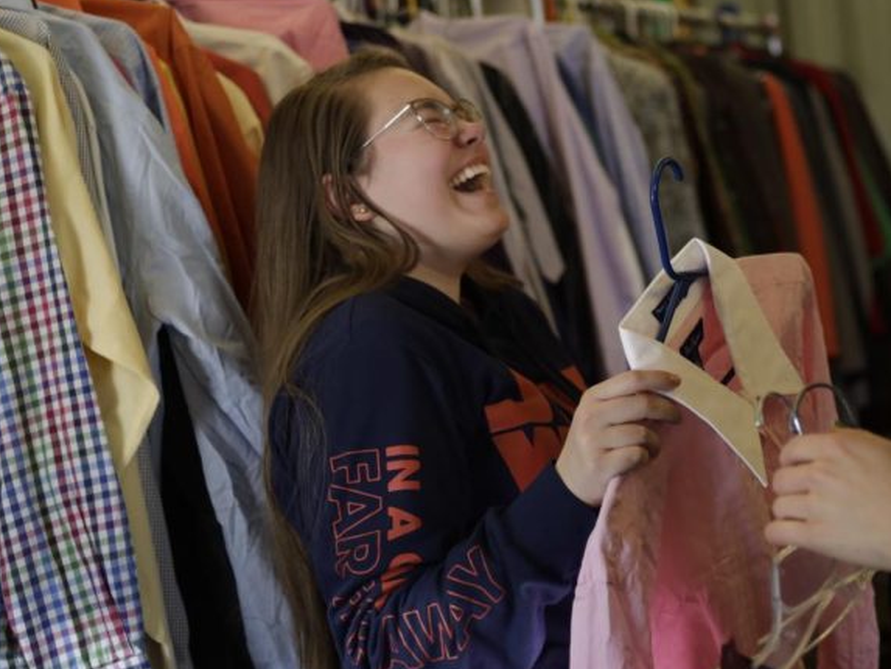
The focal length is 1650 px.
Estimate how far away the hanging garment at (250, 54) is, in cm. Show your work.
Edges: (184, 17), (284, 96)
Real span: about 19.2 cm
Span in pixels = sqrt((284 - 184)^2 + (96 - 17)^2) = 127 px
Depth = focal length * real span / span in pixels = 1650 * 19.2 / 127 = 249.4 cm
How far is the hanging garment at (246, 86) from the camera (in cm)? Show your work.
Edges: (206, 49), (268, 122)
Real span: about 14.2 cm
Span in pixels = sqrt((268 - 206)^2 + (122 - 49)^2) = 96 px
Depth = focal length * real span / span in pixels = 1650 * 14.2 / 96 = 244.1 cm
